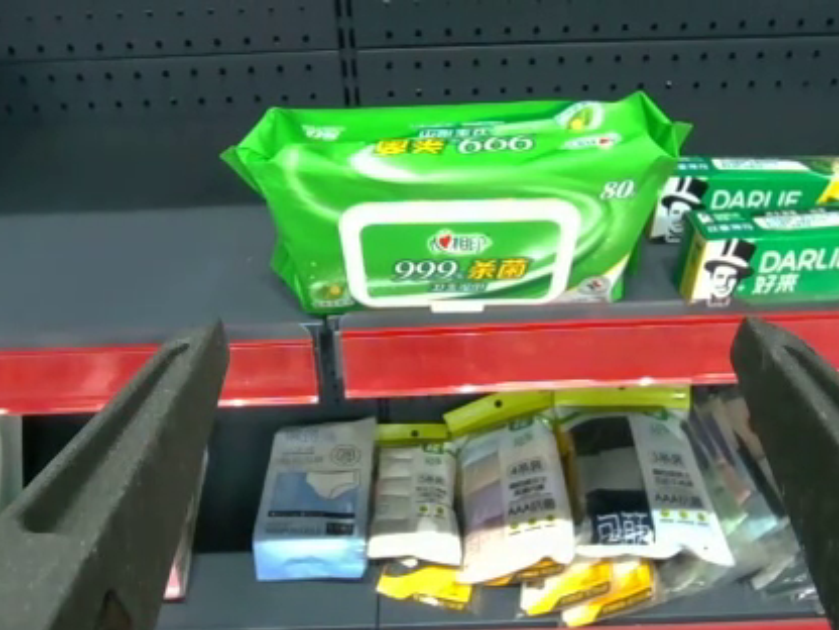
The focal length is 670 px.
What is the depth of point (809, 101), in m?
0.587
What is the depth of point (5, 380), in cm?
37.9
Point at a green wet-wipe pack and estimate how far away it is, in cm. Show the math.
Position in the image: (456, 208)
Endpoints: (273, 214), (656, 197)
Apparent size = √((656 − 273)² + (214 − 197)²) = 383 px
Actual size ≈ 18.3 cm
Distance from the camera = focal length × actual size / apparent size = 670 × 18.3 / 383 = 32.0 cm
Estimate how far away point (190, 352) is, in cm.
12.1
